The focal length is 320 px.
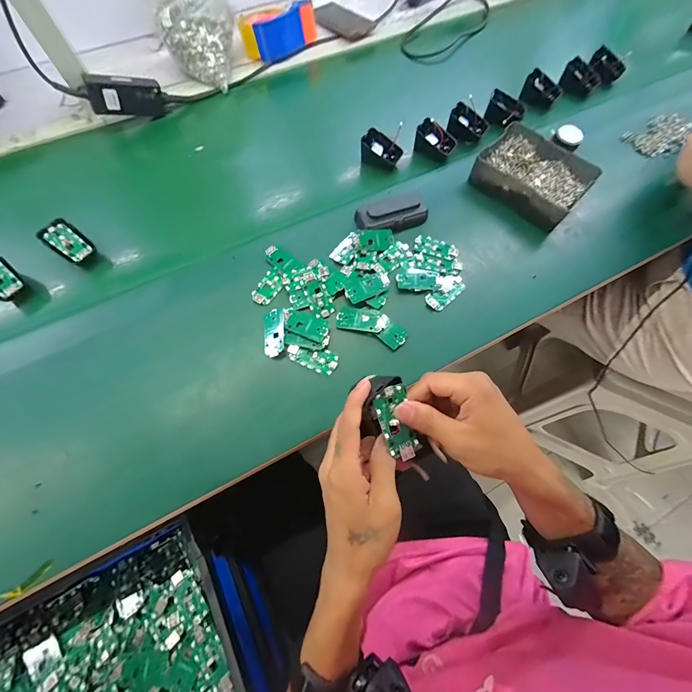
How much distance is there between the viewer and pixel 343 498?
25.1cm

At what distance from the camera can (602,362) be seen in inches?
26.42

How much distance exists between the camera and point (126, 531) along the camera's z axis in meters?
0.37

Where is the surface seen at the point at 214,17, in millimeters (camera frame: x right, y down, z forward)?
(-250, -622, 615)

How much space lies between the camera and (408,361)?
0.46 metres

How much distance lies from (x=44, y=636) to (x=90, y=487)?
0.619 ft

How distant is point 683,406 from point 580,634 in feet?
1.91

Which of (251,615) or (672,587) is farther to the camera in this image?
(251,615)

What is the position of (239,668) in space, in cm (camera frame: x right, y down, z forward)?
(-11.4, 34.4, 34.6)

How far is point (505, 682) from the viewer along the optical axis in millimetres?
287

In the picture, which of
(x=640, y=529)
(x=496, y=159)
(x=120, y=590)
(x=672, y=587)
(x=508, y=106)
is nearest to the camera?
(x=672, y=587)

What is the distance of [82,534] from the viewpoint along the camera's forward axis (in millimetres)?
350

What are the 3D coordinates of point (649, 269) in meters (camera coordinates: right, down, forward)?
(0.546, -0.139, 0.584)

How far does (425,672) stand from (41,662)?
42.4 centimetres

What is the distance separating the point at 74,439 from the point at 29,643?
0.24 metres

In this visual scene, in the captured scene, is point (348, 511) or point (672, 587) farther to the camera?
point (672, 587)

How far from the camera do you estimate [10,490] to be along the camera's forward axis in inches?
13.58

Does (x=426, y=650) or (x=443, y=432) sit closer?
(x=443, y=432)

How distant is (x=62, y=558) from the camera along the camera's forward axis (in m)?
0.34

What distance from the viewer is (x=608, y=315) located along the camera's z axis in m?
0.62

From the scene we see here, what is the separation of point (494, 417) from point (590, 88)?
2.551ft

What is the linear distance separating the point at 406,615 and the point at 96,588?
1.249 feet

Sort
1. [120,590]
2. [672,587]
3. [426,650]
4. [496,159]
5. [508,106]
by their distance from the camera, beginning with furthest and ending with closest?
[508,106], [496,159], [120,590], [426,650], [672,587]
